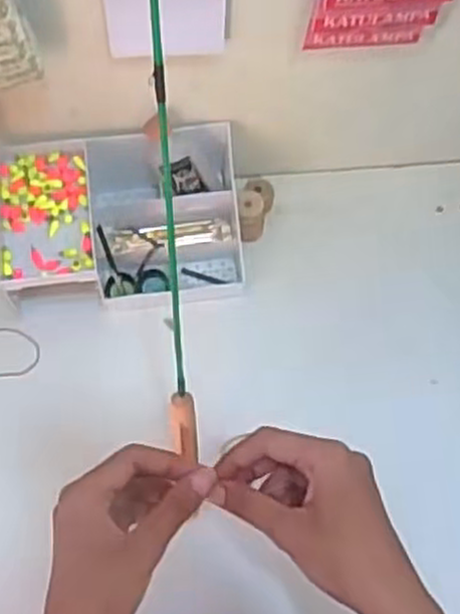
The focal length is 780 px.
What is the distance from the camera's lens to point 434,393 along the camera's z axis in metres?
0.769

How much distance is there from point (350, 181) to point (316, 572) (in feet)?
1.680

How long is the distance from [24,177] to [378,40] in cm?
34.4

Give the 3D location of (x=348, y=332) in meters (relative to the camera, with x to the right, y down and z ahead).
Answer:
(0.119, 0.025, 0.801)

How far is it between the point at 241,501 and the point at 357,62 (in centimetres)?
41.0

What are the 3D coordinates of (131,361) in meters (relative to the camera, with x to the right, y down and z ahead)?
(-0.099, 0.054, 0.765)

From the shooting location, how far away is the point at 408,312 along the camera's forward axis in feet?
2.625

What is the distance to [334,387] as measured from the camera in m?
0.790

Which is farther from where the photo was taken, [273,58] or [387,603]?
[273,58]

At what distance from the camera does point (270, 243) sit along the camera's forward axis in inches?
32.61

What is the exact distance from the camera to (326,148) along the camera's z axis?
81.9 cm

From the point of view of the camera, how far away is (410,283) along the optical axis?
2.646 feet

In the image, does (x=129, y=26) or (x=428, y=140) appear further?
(x=428, y=140)

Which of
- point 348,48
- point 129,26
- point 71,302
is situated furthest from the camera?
point 71,302

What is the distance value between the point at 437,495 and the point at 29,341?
41.8cm

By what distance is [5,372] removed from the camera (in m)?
0.745

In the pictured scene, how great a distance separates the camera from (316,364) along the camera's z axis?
2.615 ft

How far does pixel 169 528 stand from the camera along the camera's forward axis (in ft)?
1.496

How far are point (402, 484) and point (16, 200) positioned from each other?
0.457m

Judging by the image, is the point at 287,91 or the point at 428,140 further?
the point at 428,140

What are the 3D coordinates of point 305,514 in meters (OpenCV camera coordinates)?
(0.043, 0.118, 0.451)

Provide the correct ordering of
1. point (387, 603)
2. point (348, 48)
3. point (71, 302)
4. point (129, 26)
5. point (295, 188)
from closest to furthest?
point (387, 603) < point (129, 26) < point (348, 48) < point (71, 302) < point (295, 188)

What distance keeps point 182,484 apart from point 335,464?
0.092m
